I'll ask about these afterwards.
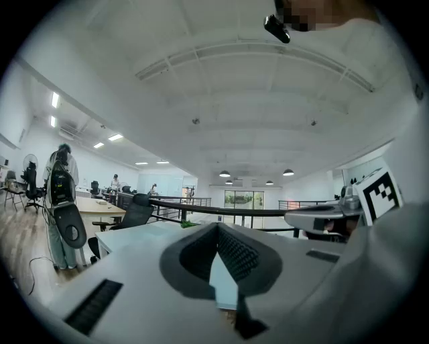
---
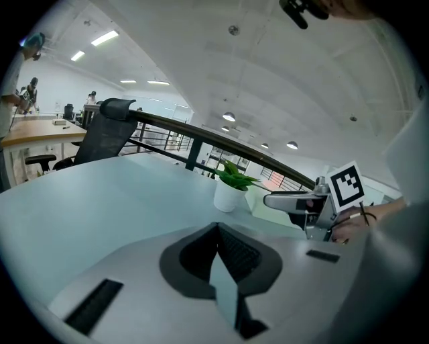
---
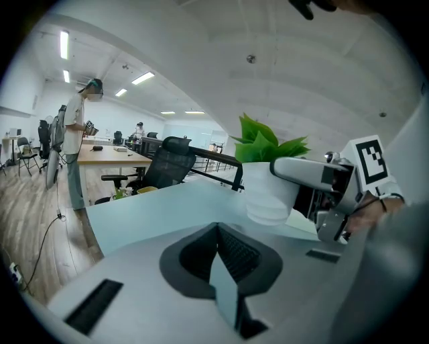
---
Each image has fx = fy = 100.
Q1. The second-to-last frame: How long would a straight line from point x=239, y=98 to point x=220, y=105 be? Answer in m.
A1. About 1.30 m.

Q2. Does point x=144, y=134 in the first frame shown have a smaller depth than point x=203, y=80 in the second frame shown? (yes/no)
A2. Yes.

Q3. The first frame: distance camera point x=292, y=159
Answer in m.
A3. About 4.70 m.

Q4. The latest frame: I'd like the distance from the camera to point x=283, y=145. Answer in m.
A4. About 0.13 m.

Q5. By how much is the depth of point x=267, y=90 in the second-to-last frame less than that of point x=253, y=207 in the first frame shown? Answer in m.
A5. 3.62 m.

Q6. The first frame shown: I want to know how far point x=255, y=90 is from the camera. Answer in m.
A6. About 1.97 m.

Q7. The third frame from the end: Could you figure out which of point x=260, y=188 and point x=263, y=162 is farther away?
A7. Point x=260, y=188.

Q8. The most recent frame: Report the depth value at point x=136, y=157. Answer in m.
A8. About 1.03 m.

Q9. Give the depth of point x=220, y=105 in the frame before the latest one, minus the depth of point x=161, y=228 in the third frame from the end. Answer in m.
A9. 3.81 m.

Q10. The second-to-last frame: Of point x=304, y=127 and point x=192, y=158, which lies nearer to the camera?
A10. Point x=192, y=158.

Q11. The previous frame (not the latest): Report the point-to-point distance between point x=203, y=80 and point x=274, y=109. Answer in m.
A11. About 2.98 m.

